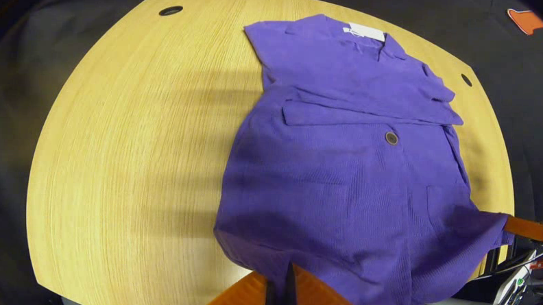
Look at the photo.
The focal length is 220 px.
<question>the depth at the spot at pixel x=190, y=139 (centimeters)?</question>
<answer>28 cm.</answer>
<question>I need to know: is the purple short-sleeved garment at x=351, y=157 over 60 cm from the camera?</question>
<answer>No</answer>
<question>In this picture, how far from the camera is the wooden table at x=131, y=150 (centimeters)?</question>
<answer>About 27 cm.</answer>
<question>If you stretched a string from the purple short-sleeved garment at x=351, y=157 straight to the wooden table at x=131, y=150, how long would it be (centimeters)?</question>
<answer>Around 30 cm.</answer>
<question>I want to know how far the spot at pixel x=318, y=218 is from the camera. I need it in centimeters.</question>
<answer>Maybe 24 cm.</answer>
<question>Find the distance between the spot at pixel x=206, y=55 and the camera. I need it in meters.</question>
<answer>It's roughly 0.35 m from the lens.</answer>
